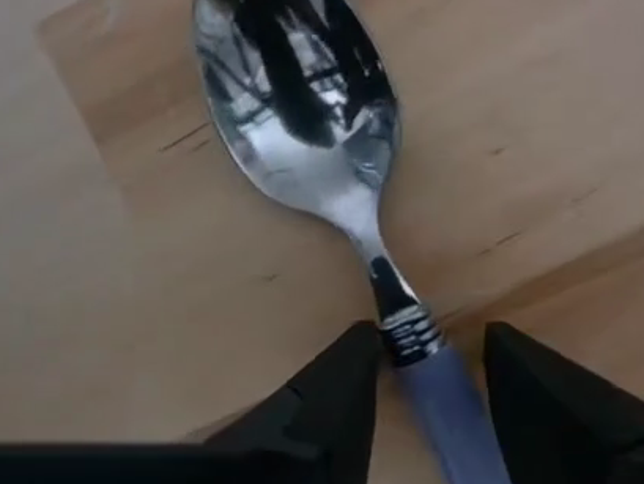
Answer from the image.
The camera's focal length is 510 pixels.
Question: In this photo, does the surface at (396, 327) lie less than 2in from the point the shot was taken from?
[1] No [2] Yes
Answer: 1

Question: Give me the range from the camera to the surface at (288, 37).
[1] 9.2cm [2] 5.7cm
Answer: 1

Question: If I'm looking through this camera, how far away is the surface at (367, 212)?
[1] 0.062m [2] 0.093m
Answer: 2

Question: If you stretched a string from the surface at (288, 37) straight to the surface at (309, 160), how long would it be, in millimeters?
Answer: 22mm

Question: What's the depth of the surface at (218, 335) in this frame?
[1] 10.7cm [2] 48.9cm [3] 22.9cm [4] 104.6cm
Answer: 1

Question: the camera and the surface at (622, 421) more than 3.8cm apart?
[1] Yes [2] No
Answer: 1

